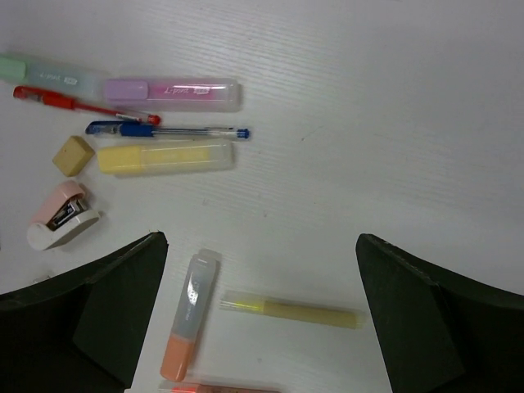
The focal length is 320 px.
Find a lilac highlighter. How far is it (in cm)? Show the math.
Pixel: (195, 94)
Endpoints: (104, 94), (240, 94)
Size in pixels = 240 − 104 = 136 px
Real size ≈ 11.5 cm
Depth = focal length × real size ÷ size in pixels = 320 × 11.5 ÷ 136 = 27.1 cm
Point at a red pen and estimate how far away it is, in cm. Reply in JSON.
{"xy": [51, 98], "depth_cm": 28.7}
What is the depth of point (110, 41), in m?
0.279
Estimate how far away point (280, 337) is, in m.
0.276
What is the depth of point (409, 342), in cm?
9.5
